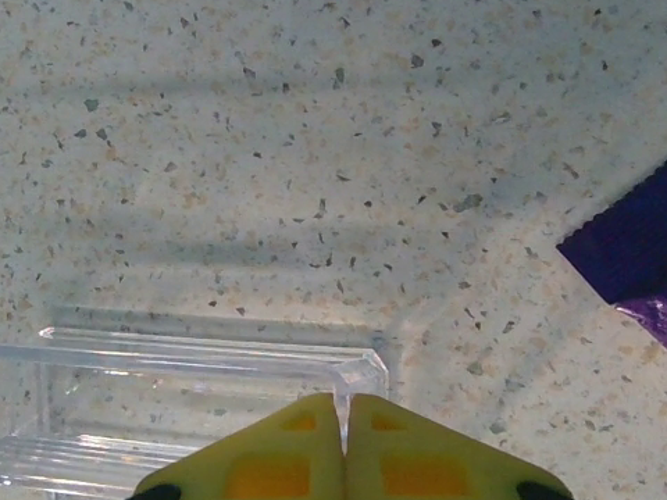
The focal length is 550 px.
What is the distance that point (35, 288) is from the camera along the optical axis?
0.165 meters

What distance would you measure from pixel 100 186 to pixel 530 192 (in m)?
0.119

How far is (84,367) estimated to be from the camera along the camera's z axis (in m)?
0.166

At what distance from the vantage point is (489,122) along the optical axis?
0.135m

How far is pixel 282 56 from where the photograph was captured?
0.465ft

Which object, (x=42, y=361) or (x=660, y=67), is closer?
(x=660, y=67)

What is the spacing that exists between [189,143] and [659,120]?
120 millimetres

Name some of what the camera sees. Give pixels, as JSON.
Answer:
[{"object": "clear plastic box", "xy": [170, 364]}]

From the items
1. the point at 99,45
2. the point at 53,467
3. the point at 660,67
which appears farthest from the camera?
the point at 53,467

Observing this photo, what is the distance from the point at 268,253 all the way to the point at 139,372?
5.5cm

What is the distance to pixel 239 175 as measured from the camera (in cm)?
14.9

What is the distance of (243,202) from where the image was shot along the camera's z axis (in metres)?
0.150

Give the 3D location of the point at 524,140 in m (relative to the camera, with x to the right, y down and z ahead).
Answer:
(0.048, -0.027, 0.134)

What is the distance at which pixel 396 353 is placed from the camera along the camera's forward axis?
14.9cm

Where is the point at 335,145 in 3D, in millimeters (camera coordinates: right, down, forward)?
(1, -28, 143)

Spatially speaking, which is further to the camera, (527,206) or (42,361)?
(42,361)

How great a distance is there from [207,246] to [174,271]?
0.013m

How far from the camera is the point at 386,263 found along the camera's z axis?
14.5cm
